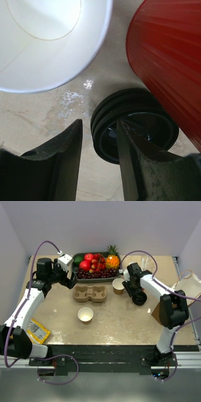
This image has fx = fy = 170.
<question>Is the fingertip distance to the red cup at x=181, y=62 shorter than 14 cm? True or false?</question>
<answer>true</answer>
